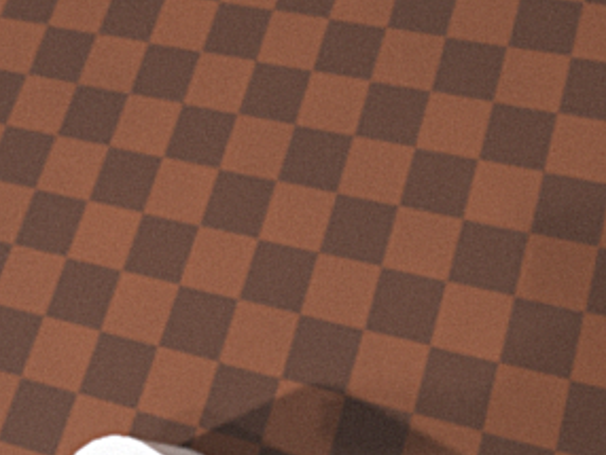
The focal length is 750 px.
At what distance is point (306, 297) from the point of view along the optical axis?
0.875ft

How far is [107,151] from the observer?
0.306m

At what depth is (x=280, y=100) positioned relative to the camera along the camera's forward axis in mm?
298

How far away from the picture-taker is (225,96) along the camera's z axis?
303 millimetres

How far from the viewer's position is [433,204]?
0.269 meters

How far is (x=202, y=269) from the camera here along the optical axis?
0.279 m
